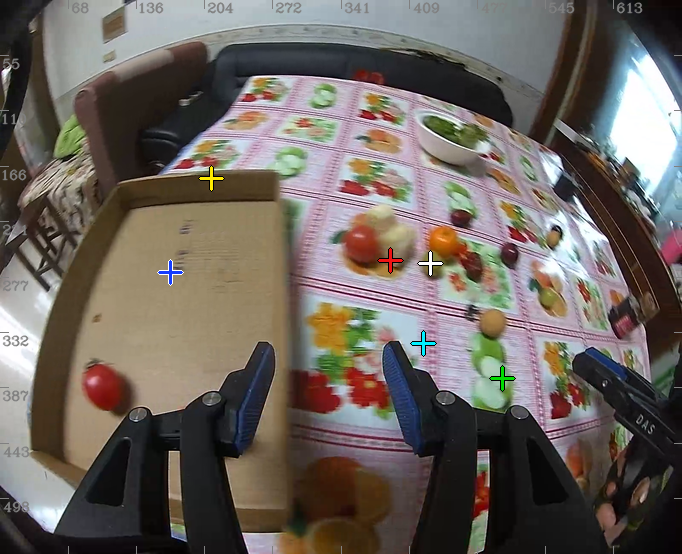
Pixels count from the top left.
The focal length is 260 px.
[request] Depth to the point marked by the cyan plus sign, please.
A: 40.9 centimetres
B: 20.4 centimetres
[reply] B
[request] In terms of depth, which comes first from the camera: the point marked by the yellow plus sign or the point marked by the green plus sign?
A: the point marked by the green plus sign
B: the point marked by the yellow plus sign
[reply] A
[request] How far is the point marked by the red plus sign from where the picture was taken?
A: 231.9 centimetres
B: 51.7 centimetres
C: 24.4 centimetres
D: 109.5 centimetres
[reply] C
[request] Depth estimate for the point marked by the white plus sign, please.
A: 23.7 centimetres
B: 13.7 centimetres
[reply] A
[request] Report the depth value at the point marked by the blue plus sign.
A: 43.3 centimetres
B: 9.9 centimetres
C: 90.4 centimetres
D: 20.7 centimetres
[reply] D
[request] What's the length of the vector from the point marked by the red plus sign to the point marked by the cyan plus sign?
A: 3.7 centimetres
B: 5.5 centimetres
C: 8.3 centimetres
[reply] C
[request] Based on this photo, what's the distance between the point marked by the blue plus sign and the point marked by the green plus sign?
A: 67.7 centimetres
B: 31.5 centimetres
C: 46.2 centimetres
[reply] B
